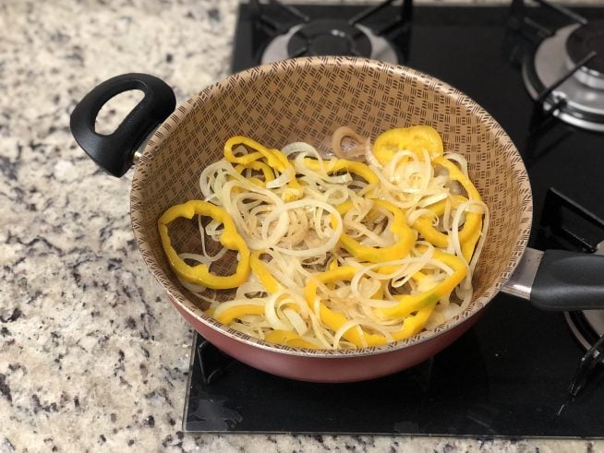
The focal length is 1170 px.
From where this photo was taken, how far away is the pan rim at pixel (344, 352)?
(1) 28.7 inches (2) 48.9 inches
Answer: 1
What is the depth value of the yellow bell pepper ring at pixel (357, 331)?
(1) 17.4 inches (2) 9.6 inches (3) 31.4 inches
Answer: 3
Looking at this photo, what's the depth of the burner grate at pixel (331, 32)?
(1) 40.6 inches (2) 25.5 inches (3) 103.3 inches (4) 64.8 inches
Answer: 1
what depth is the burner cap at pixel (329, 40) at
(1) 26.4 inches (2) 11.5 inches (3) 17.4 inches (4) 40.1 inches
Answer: 4
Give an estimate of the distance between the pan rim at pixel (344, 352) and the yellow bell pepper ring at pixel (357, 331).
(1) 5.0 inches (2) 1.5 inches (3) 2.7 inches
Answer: 3
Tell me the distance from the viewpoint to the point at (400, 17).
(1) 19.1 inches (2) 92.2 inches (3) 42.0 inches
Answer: 3
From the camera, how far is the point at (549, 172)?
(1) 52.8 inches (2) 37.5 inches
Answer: 2
